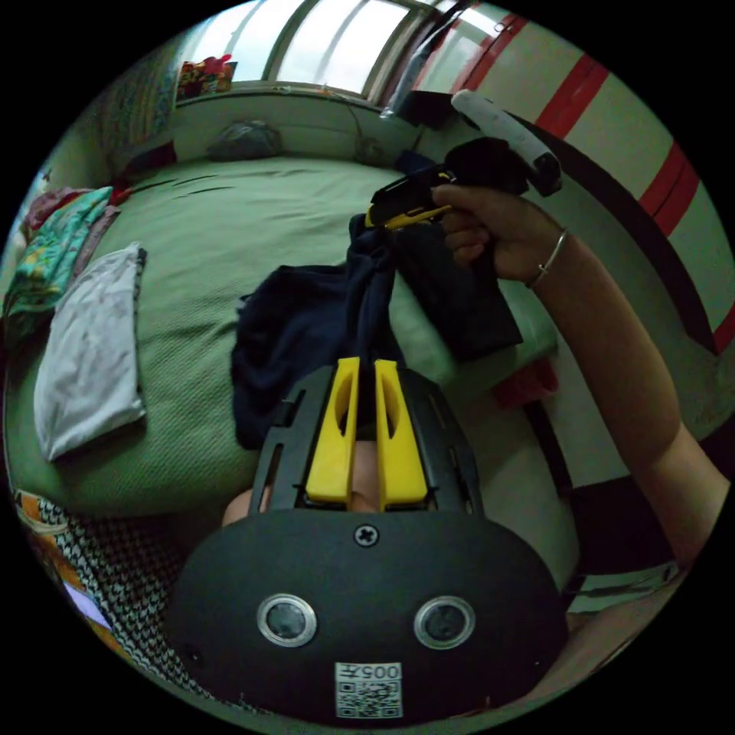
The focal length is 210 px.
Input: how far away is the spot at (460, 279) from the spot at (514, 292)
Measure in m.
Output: roughly 0.575 m
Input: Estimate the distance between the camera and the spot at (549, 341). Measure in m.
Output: roughly 0.867 m
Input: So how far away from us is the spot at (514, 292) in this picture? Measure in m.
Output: roughly 0.845 m
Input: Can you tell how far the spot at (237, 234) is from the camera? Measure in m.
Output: roughly 0.459 m
